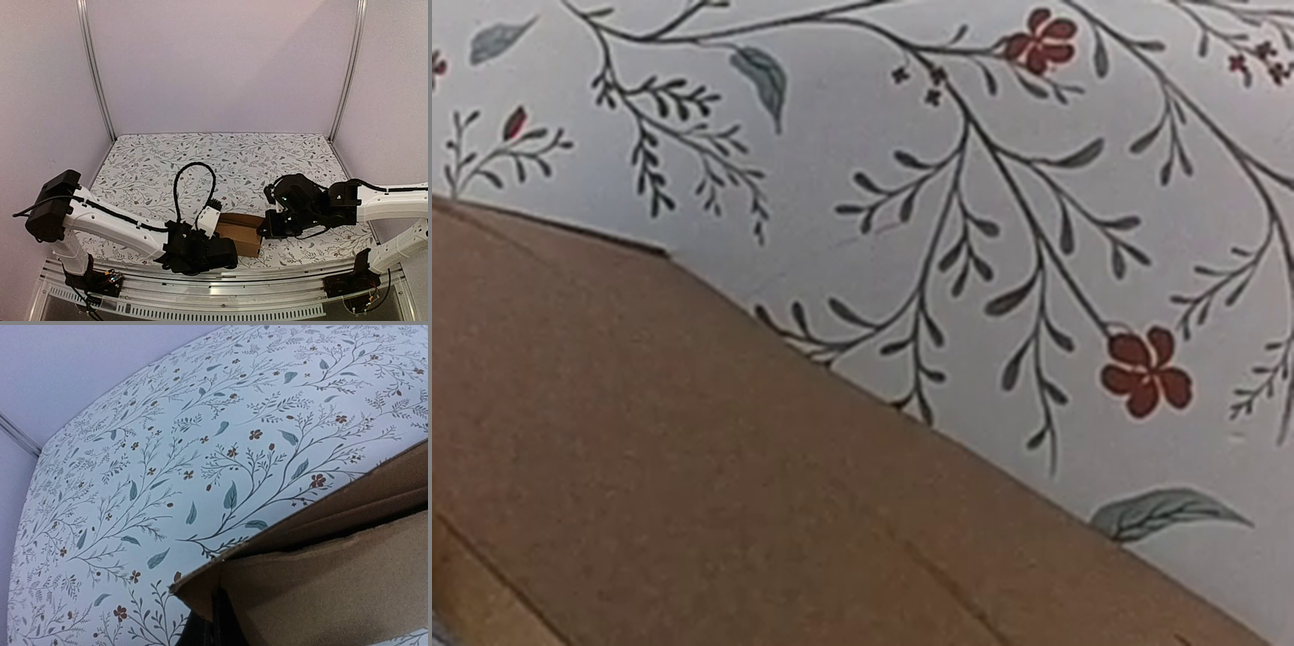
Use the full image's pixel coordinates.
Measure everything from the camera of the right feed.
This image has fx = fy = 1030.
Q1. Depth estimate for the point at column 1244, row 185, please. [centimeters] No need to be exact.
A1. roughly 19 centimeters

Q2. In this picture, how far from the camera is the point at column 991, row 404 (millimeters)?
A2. roughly 210 millimeters

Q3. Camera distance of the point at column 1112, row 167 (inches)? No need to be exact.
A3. roughly 8 inches

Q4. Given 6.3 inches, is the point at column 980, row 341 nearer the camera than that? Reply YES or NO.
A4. NO

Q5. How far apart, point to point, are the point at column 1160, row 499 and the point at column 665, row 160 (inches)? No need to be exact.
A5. roughly 6 inches

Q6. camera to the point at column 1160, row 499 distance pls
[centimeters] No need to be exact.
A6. roughly 19 centimeters

